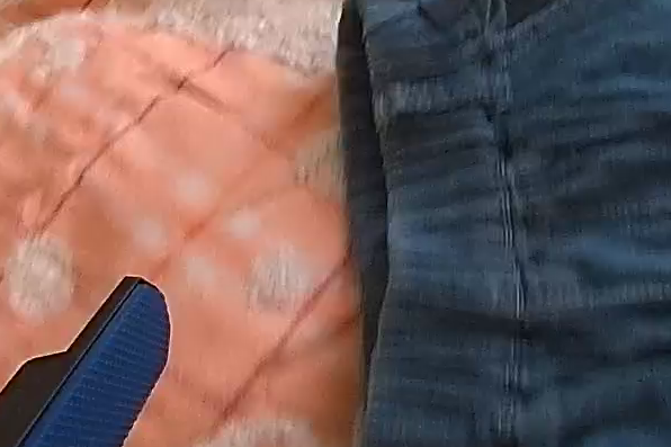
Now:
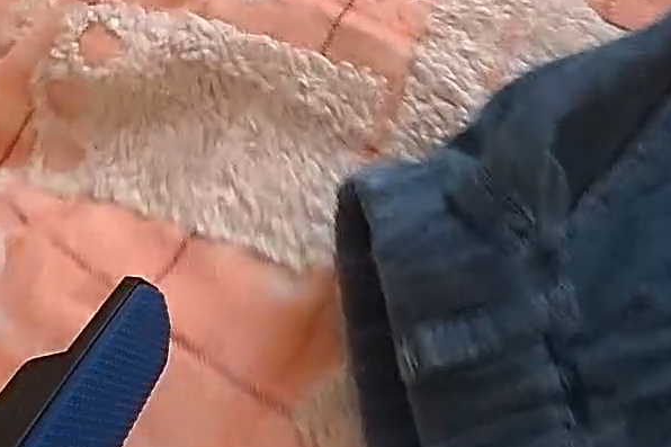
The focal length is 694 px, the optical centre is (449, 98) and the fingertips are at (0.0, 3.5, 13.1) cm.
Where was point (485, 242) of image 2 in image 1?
[443, 35]
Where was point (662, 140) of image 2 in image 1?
out of view
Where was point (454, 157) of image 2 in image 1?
out of view
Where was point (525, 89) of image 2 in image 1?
out of view
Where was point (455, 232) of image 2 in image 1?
[422, 25]
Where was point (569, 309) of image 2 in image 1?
[503, 92]
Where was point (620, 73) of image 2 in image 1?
out of view
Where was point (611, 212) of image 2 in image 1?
[541, 40]
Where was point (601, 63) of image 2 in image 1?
out of view
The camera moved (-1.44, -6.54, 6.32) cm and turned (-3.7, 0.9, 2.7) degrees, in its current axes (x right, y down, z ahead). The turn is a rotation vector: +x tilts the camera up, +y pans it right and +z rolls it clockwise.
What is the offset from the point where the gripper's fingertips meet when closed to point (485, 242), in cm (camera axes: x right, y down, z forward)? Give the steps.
Match in image 1: (443, 35)
Lens distortion: small
With the camera's turn undone = (443, 35) rotated by (3.7, -0.9, -2.7) degrees = (428, -10)
Shift in y = -10 - 242 = -252 px
Pixels from centre = -10 - 98 = -108 px
Depth = (focal length * move down - pixels from centre * move ahead) / shift = (694 * (-6.54) - (-108) * 6.32) / (-252) = (-4538.76 - (-682.56)) / (-252) = -3856.2 / (-252) = 15.3 cm
Right of the camera = (x - centre x) * depth / focal length = (485 - 449) * 15.3 / 694 = 0.8 cm
Down from the camera = (y - centre y) * depth / focal length = (242 - 98) * 15.3 / 694 = 3.2 cm
Offset = (right, down, depth) - fingertips = (0.8, 3.2, 15.3) - (0.0, 3.5, 13.1) = (0.8, -0.3, 2.2) cm
If I closed now, would that point be between the fingertips? no
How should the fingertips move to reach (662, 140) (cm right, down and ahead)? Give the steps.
Match in image 1: out of view, so can't triangulate
Estimated depth ~ 17.7 cm
Right of the camera ~ 5.6 cm
Down from the camera ~ 1.1 cm
Offset = (right, down, depth) - fingertips = (5.6, 1.1, 17.7) - (0.0, 3.5, 13.1) = (5.6, -2.4, 4.6) cm
If I closed now, would that point be between the fingertips? no
